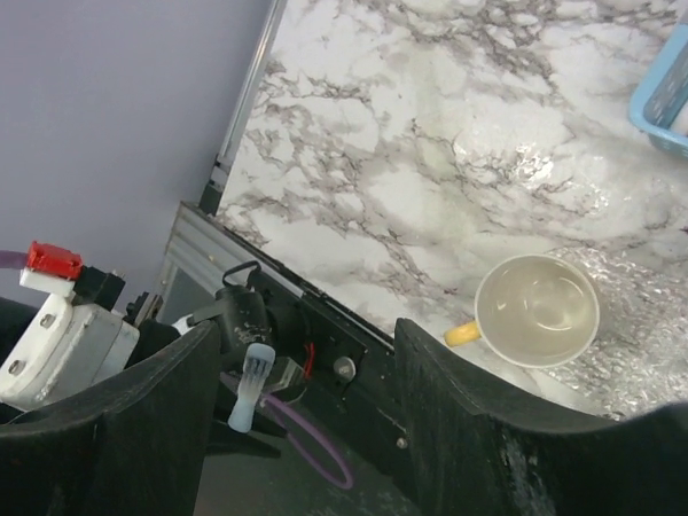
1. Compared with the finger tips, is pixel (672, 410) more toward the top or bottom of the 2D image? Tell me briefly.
Pixel (672, 410) is closer to the bottom edge than the finger tips.
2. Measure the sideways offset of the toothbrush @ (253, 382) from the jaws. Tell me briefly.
About 3.2 cm left, I think.
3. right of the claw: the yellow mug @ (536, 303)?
yes
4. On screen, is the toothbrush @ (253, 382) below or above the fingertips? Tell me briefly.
The toothbrush @ (253, 382) appears below the fingertips in the shot.
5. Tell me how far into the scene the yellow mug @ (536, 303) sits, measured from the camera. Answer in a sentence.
Its depth is about 39.7 cm.
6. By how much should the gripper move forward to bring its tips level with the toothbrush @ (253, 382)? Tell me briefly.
Close to 3.0 cm.
